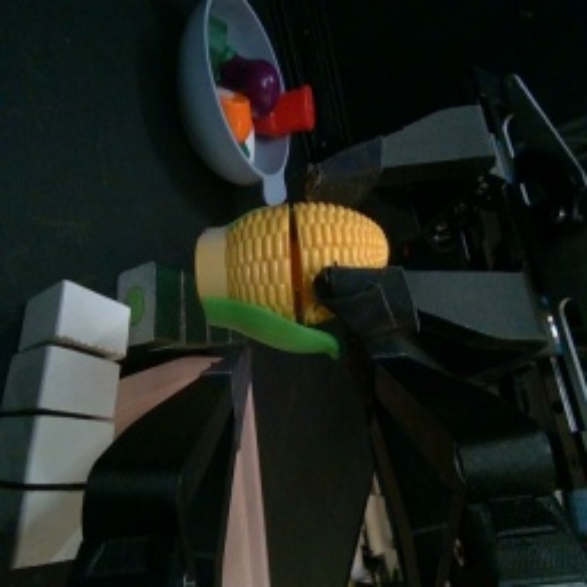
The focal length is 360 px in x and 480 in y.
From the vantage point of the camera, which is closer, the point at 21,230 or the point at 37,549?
the point at 37,549

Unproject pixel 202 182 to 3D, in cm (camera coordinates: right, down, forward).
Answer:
(-7.5, -6.9, 29.1)

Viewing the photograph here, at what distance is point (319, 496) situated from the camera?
405mm

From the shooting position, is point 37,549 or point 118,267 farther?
point 118,267

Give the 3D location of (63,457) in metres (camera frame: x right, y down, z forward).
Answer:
(-0.097, 0.051, 0.149)

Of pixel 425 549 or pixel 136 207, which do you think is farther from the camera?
pixel 136 207

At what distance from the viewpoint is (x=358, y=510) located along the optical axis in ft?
1.61

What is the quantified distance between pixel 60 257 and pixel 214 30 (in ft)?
0.54

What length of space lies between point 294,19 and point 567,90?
1.287 feet

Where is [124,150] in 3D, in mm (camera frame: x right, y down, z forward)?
(-110, -71, 231)

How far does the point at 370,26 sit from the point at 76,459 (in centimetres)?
61.6

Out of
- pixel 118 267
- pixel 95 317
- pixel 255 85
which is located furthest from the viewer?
pixel 255 85

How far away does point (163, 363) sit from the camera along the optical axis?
0.774ft

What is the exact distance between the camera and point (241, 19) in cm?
31.0

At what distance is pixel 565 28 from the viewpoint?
1.621 ft

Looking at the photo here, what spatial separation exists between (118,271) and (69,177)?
1.83 inches

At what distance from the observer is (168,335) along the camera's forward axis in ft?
0.67

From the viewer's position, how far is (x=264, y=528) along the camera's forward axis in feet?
1.04

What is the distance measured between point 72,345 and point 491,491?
0.552ft

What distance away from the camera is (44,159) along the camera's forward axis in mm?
188

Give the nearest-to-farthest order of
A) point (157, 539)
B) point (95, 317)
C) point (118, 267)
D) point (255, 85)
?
point (157, 539) → point (95, 317) → point (118, 267) → point (255, 85)

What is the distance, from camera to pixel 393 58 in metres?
0.58

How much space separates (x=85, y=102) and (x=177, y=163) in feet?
0.23
